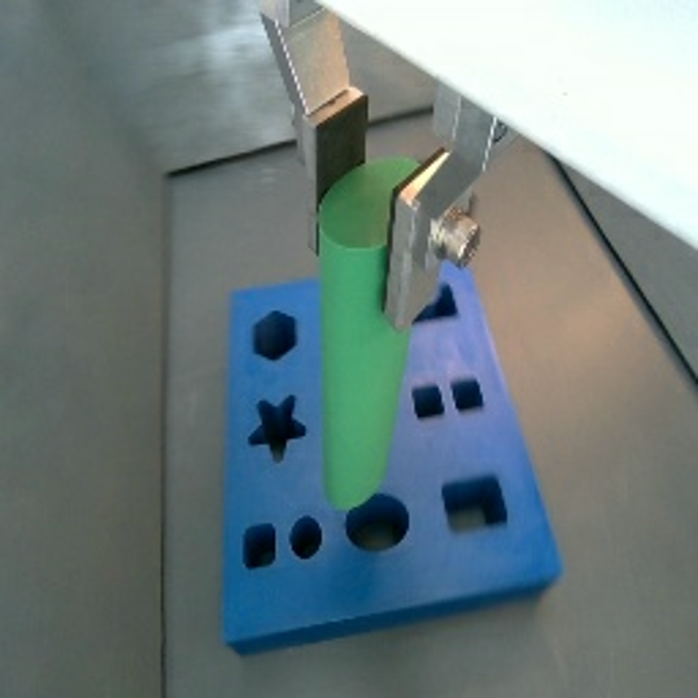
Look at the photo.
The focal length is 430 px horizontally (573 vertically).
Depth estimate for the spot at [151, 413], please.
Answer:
0.391 meters
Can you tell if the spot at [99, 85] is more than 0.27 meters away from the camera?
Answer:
yes
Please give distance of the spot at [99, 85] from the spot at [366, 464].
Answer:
0.547 meters
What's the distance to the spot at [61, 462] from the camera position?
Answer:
0.315 meters
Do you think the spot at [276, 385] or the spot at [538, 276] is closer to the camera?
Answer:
the spot at [276, 385]
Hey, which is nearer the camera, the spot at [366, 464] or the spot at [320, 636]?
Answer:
the spot at [366, 464]
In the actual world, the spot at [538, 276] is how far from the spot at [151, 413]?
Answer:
0.410 meters
